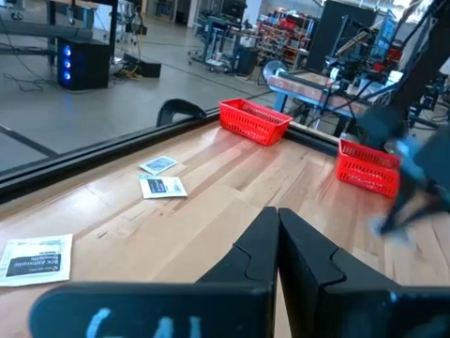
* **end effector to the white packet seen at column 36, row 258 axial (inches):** 4.8
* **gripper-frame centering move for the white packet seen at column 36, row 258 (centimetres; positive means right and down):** (-20.0, 10.4)
